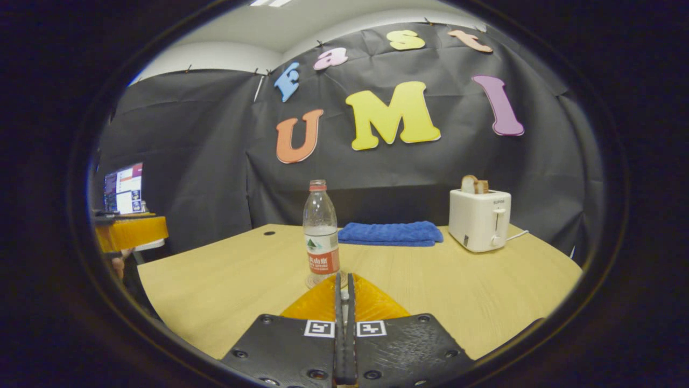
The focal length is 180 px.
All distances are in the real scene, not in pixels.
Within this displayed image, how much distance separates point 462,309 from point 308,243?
0.29 metres

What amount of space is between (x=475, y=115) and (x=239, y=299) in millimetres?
900

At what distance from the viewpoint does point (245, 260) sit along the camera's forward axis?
1.368 ft

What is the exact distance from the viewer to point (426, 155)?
0.56 m

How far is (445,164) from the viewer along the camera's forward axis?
0.53 meters

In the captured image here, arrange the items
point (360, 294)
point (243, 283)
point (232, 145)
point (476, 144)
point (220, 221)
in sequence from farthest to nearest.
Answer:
point (232, 145)
point (220, 221)
point (476, 144)
point (243, 283)
point (360, 294)

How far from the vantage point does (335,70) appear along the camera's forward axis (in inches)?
28.36

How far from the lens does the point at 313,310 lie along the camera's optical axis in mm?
83

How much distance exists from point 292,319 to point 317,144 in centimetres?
82.8

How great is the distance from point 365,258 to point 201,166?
1032mm

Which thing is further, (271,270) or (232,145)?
(232,145)

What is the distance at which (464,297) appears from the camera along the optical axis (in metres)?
0.19

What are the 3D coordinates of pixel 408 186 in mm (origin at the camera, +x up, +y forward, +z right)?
(50, 608, 227)

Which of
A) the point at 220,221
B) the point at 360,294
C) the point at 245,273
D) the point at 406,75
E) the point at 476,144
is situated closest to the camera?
the point at 360,294

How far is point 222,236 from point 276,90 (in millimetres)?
1188

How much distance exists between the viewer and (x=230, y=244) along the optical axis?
0.55 m

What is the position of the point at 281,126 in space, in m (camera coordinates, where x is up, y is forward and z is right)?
(0.501, 0.913, -0.399)

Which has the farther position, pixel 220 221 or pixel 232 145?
pixel 232 145

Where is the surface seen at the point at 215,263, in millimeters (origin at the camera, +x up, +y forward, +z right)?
(-220, 369, -398)

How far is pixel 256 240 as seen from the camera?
620 mm

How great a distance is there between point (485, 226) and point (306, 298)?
413 mm

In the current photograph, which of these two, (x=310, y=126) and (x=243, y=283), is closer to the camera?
(x=243, y=283)

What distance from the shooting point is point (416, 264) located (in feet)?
1.15
